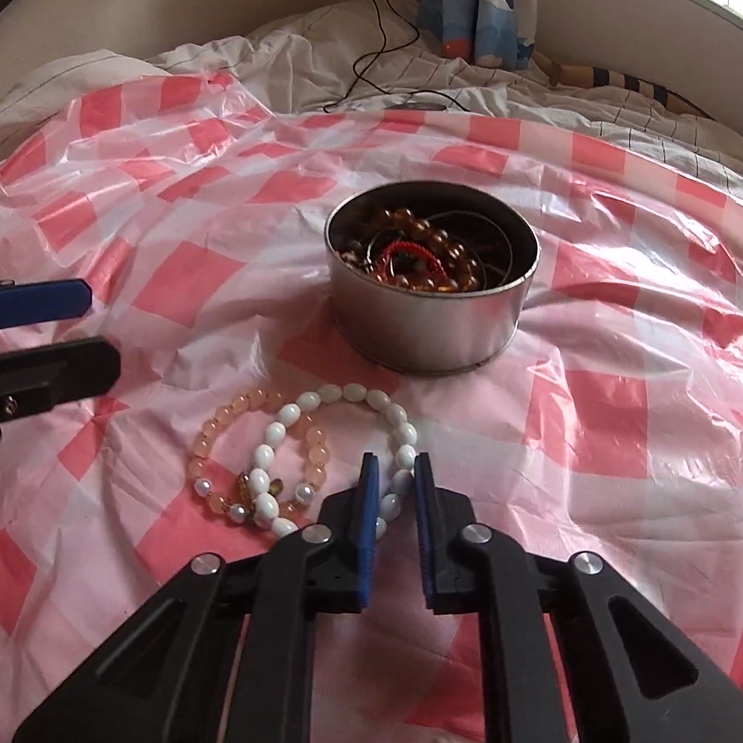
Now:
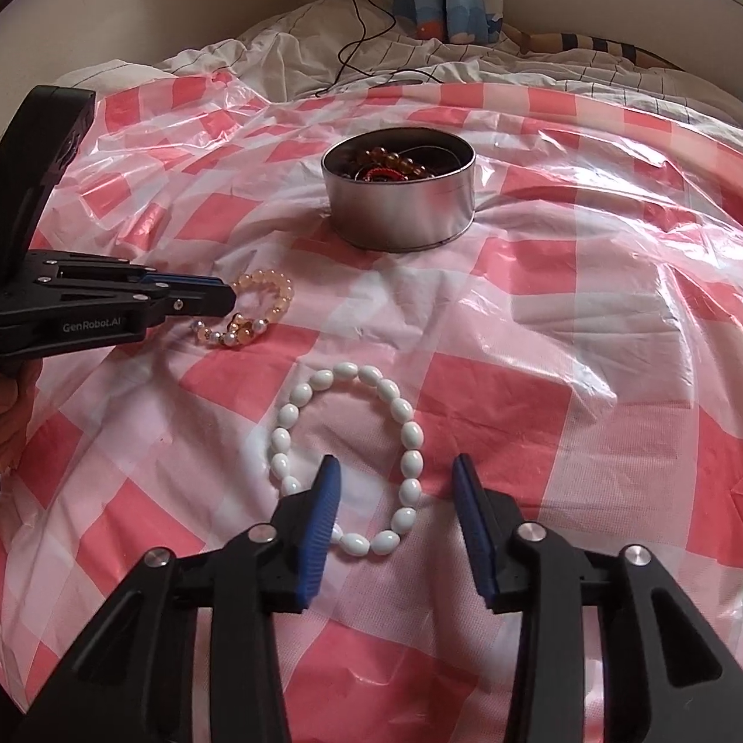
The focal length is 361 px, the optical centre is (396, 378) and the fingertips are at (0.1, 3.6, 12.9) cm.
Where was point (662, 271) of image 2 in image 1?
[738, 445]
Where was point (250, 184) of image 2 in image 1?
[231, 234]
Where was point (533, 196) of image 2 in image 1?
[588, 295]
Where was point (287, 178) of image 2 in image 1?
[277, 231]
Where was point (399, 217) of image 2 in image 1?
[428, 331]
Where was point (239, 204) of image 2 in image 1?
[215, 264]
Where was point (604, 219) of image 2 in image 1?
[669, 339]
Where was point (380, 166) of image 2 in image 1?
[403, 236]
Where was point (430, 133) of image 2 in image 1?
[469, 193]
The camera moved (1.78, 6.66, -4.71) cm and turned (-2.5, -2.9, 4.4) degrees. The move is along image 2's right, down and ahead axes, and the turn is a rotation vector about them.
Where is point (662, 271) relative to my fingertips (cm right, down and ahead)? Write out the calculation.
Same point in image 1: (738, 445)
Lens distortion: too large to triangulate
Depth by eye ~ 14.1 cm
Right of the camera ~ 13.6 cm
Down from the camera ~ -5.5 cm
Offset = (right, down, depth) - fingertips = (13.6, -5.5, 14.1) - (0.1, 3.6, 12.9) = (13.5, -9.1, 1.2) cm
Would the fingertips close on that exact spot? no
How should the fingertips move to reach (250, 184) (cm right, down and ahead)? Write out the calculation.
Same point in image 1: (231, 234)
Lens distortion: too large to triangulate
Depth by eye ~ 24.4 cm
Right of the camera ~ -11.8 cm
Down from the camera ~ -15.8 cm
Offset = (right, down, depth) - fingertips = (-11.8, -15.8, 24.4) - (0.1, 3.6, 12.9) = (-11.9, -19.4, 11.5) cm
Would the fingertips close on that exact spot? no
